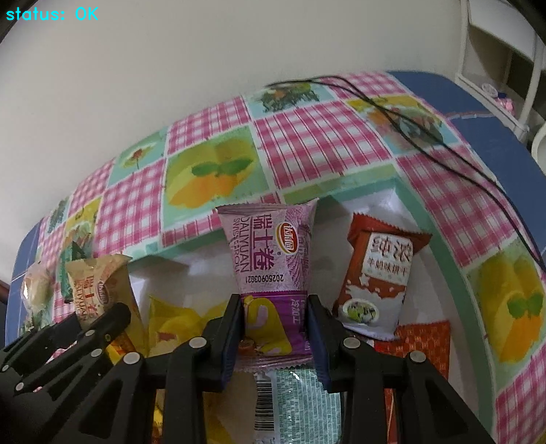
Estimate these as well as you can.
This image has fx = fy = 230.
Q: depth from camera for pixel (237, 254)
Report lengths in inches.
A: 5
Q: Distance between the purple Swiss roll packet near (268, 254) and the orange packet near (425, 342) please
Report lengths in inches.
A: 5
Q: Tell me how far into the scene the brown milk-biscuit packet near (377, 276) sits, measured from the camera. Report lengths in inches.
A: 5
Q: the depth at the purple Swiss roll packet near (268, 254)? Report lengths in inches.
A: 4
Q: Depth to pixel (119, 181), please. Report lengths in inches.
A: 11
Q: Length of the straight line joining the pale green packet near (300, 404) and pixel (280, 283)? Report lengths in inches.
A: 3
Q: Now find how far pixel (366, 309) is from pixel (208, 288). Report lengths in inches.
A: 5
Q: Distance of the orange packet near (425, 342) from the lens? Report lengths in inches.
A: 4
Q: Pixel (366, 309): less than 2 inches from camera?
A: No.
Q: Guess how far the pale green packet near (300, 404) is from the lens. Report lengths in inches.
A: 4
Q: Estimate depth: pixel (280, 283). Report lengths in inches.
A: 4
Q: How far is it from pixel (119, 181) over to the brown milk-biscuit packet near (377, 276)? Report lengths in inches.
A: 14
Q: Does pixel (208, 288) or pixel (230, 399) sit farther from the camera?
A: pixel (208, 288)
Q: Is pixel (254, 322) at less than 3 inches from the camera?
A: No.
